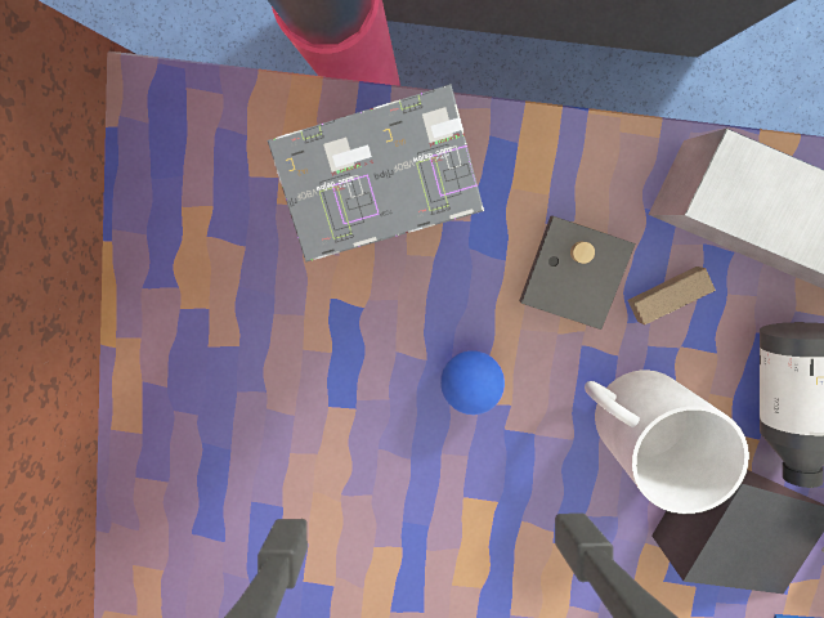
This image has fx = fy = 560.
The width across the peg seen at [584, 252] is 0.7 in.
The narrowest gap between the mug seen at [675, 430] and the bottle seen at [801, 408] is 2.0 in.
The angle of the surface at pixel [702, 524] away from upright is 0°.
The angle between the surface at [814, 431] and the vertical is 71°.
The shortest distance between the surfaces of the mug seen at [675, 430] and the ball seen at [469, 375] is 2.7 in.
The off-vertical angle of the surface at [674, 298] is 90°.
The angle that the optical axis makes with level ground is 80°.
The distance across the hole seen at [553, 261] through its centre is 0.4 in.
